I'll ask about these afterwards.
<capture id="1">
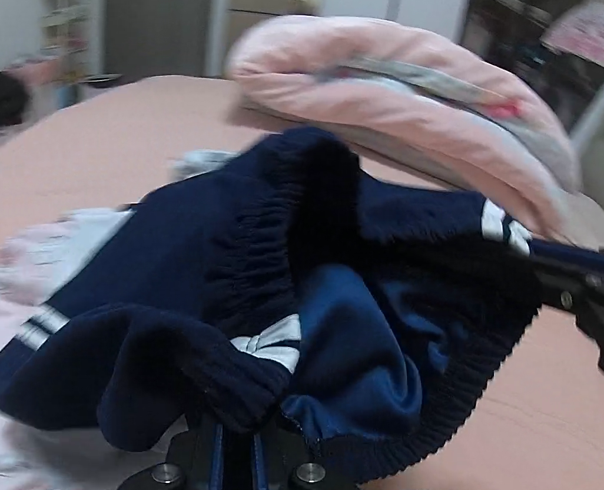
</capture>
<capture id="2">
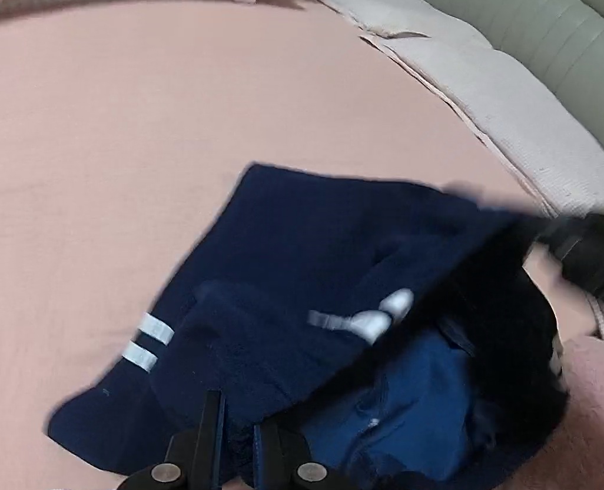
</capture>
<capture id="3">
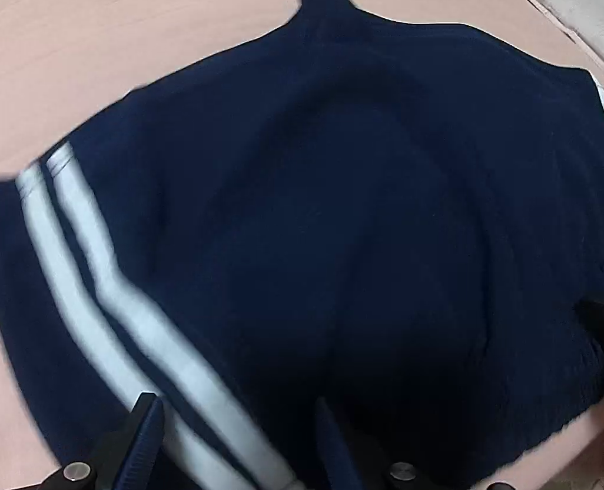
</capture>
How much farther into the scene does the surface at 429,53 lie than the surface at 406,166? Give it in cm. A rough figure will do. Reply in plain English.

The additional distance from the camera to the surface at 429,53, beyond the surface at 406,166, is 3 cm.

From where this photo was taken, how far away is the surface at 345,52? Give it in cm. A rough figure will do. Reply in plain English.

The surface at 345,52 has a depth from the camera of 18 cm.

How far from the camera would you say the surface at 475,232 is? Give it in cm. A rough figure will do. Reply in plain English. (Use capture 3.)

The z-distance from the camera to the surface at 475,232 is 15 cm.

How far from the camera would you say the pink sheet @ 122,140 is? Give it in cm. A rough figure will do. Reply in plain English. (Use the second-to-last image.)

Relative to the camera, the pink sheet @ 122,140 sits at a depth of 30 cm.

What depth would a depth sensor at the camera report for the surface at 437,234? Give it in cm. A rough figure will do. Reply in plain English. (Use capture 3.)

The estimated depth of the surface at 437,234 from the camera is 15 cm.

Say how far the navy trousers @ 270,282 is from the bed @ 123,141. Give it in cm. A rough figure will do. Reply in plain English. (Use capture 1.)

The direct distance between the navy trousers @ 270,282 and the bed @ 123,141 works out to 69 cm.

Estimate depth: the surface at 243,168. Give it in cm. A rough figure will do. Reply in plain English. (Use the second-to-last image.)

Relative to the camera, the surface at 243,168 sits at a depth of 31 cm.

